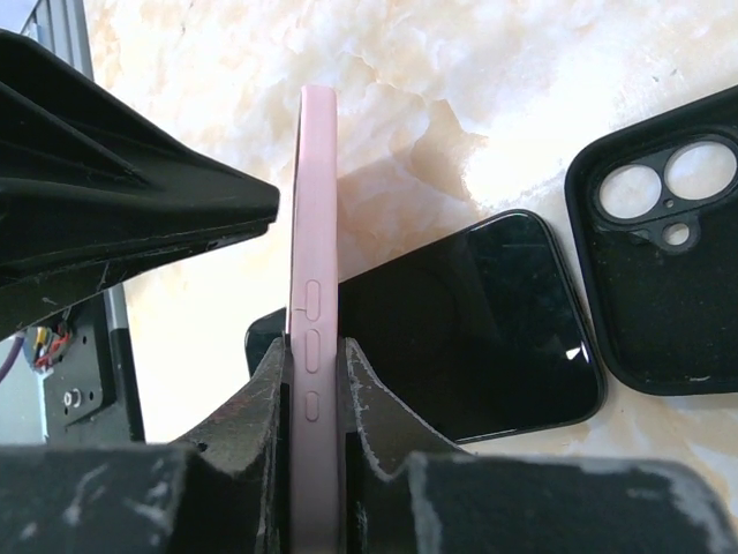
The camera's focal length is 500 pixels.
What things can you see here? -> I can see a pink phone case held in a gripper, a dark phone lying on a marbled surface, an empty black case, and another black gripper-like part at the left.
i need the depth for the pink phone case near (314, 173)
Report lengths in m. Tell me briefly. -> The camera sees the pink phone case near (314, 173) at a depth of 0.153 metres.
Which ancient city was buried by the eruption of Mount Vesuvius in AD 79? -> Pompeii was buried by that eruption, along with nearby towns such as Herculaneum.
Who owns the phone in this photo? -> I can't tell from the photo who owns it.
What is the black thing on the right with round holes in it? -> An empty phone case.
